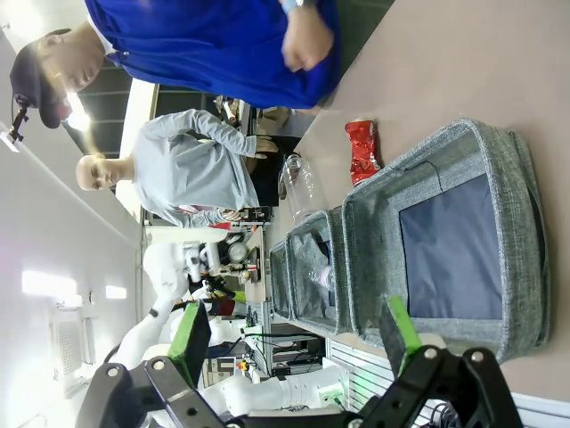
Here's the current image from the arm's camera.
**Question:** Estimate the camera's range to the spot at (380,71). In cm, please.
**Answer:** About 51.8 cm

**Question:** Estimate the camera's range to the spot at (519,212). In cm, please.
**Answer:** About 21.1 cm

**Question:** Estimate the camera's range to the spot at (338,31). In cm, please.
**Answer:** About 63.5 cm

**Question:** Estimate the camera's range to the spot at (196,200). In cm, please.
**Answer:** About 129.3 cm

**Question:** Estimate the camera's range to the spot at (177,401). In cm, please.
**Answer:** About 8.4 cm

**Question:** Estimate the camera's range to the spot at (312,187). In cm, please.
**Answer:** About 90.1 cm

